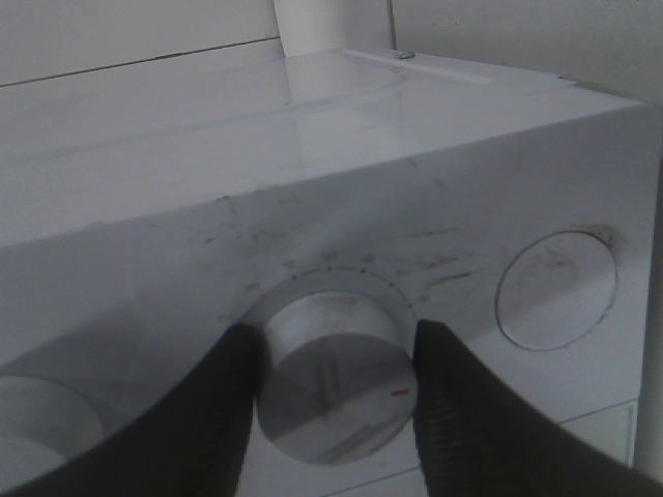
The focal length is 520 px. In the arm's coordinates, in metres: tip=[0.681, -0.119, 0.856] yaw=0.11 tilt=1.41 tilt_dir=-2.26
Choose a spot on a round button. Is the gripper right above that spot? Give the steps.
Round button: pixel (555, 292)
Spot straight below the gripper: (332, 362)
Offset right in the picture ≈ -0.007 m (measured in the arm's xy plane; from this camera angle, the point appears right of the landing spot)
Offset up in the picture ≈ -0.005 m (measured in the arm's xy plane; from this camera angle, the point appears above the landing spot)
Picture right, in the arm's axes = (cos(yaw), sin(yaw)) = (cos(0.11), sin(0.11)) = (0.994, 0.110)
Picture up, in the arm's axes = (-sin(yaw), cos(yaw)) = (-0.110, 0.994)
Move = offset right × picture right + offset up × picture up = -0.007 × (0.994, 0.110) + (-0.005) × (-0.110, 0.994) = (-0.006, -0.006) m
Goal = tip + move = (0.681, -0.119) + (-0.006, -0.006) = (0.675, -0.125) m
Distance to move = √((-0.006)² + (-0.006)²) = 0.008 m
Lined up (within 0.02 m)? 0.008 < 0.02, so yes
